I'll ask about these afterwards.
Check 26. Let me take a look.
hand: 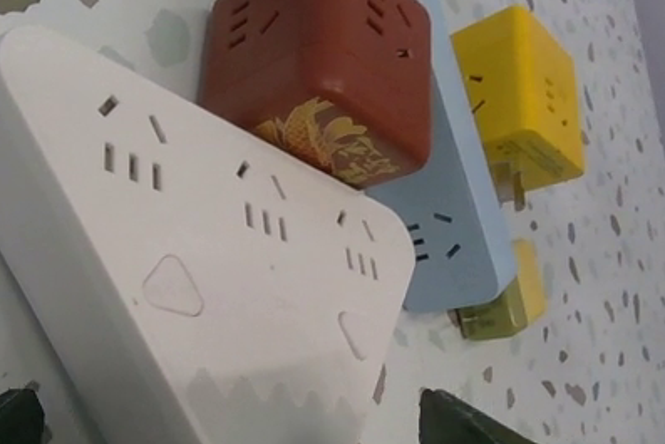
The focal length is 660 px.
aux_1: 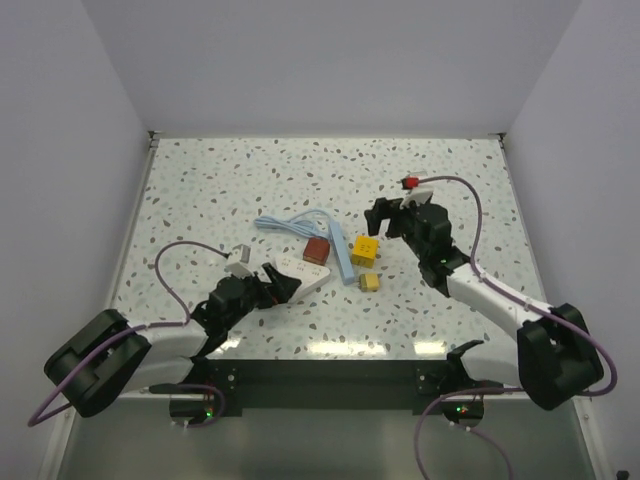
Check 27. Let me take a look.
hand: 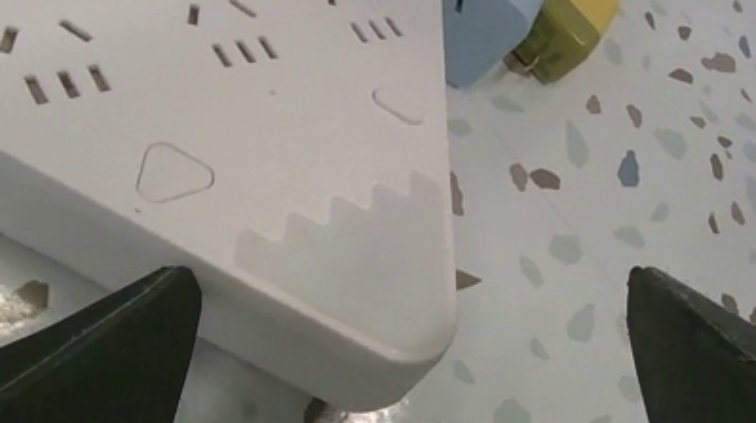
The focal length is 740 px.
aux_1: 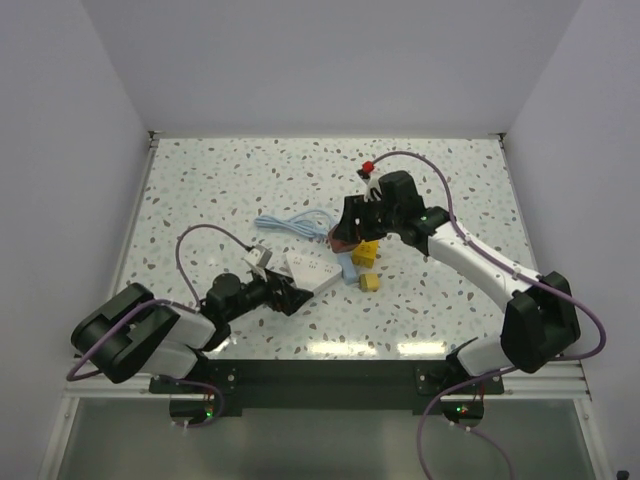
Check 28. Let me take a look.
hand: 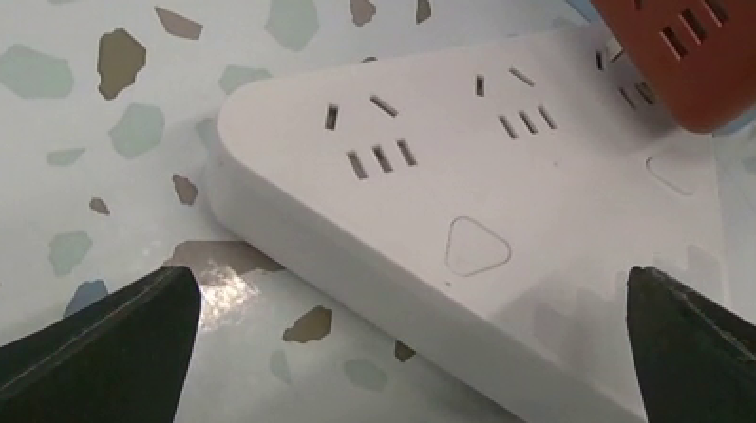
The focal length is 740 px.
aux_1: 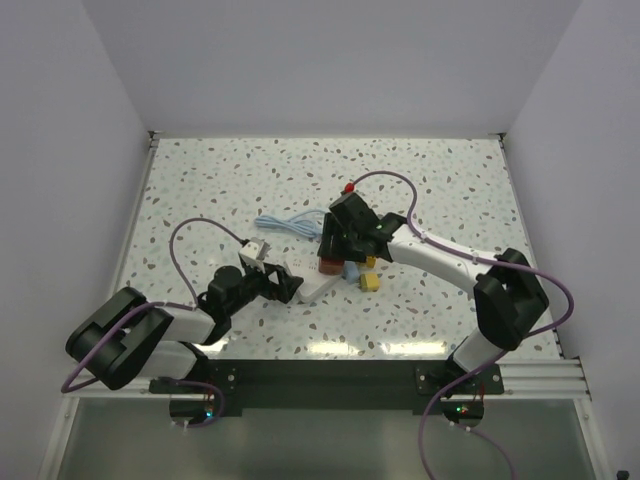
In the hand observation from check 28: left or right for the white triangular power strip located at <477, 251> Right!
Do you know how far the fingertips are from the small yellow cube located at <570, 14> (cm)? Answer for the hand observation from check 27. The gap is 16.1 cm.
